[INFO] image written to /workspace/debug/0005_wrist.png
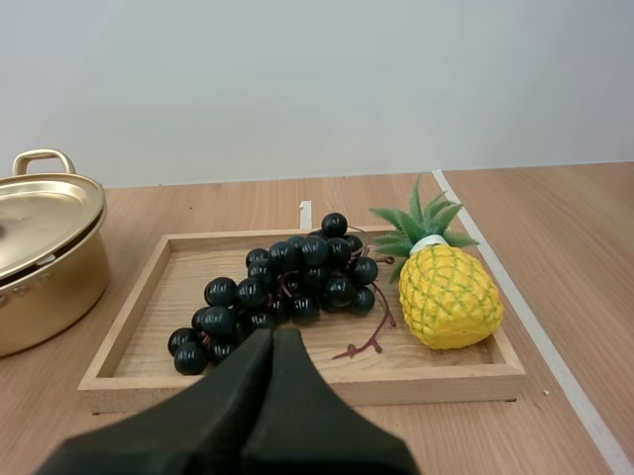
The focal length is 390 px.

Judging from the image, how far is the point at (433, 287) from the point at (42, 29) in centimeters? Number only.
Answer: 44.7
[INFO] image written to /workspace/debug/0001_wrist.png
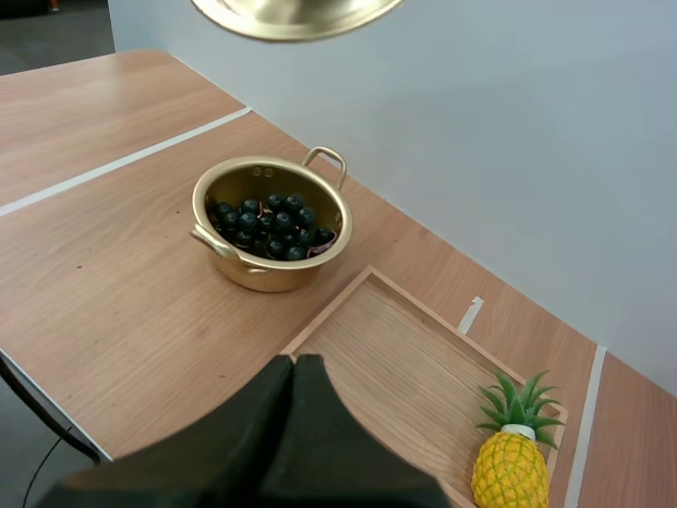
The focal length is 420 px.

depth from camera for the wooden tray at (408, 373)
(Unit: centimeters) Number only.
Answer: 42.6
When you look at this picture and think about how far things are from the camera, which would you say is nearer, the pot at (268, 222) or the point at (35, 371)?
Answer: point at (35, 371)
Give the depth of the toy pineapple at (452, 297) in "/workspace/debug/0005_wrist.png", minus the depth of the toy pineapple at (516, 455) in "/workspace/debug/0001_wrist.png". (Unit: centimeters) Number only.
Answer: -12.1
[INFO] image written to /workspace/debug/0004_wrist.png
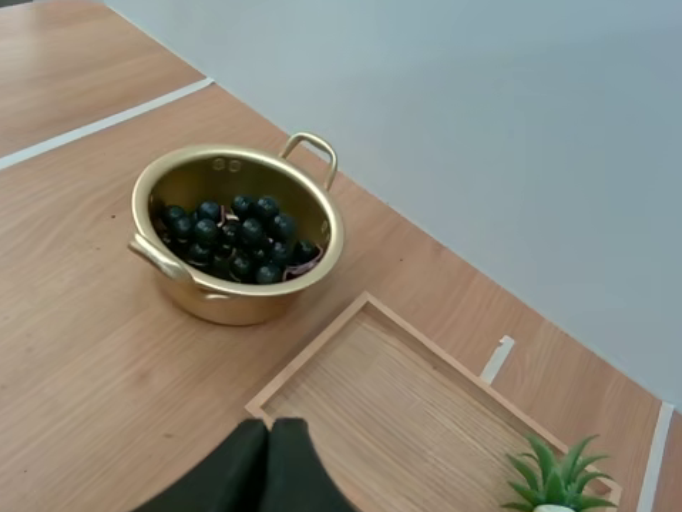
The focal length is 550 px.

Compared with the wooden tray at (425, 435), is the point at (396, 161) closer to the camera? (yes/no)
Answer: no
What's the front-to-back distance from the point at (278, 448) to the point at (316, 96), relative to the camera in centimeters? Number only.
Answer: 50.1
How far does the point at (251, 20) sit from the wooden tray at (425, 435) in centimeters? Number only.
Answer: 45.7
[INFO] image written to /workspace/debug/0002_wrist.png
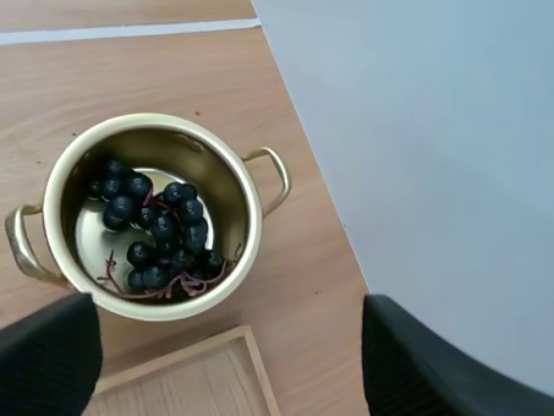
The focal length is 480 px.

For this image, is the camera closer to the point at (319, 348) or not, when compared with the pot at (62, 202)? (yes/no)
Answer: no
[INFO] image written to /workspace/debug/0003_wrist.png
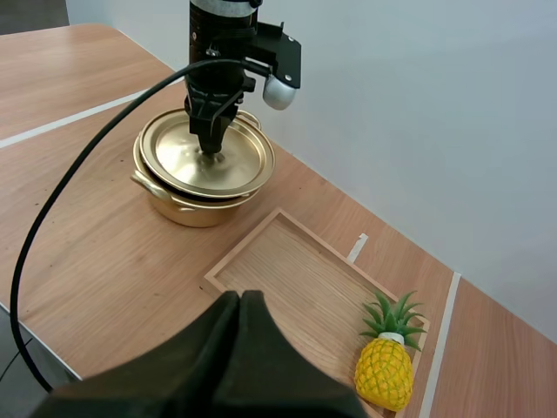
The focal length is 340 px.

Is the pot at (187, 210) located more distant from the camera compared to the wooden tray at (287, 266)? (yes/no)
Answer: no
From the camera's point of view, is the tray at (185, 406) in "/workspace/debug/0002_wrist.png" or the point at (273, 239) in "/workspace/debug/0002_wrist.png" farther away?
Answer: point at (273, 239) in "/workspace/debug/0002_wrist.png"
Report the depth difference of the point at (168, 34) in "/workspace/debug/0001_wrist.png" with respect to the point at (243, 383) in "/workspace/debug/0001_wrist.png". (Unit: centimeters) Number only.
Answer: 31.1
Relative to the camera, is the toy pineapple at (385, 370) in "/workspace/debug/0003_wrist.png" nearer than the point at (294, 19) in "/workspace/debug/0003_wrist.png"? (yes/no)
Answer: yes
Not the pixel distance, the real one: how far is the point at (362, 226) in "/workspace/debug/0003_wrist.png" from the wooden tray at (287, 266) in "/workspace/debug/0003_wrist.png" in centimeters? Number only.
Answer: 17.3
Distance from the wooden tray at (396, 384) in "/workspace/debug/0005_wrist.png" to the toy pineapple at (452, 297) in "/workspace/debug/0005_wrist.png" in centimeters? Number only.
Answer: 6.0
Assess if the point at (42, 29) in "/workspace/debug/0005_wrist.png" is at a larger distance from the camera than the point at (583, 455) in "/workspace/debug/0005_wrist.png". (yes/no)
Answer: yes
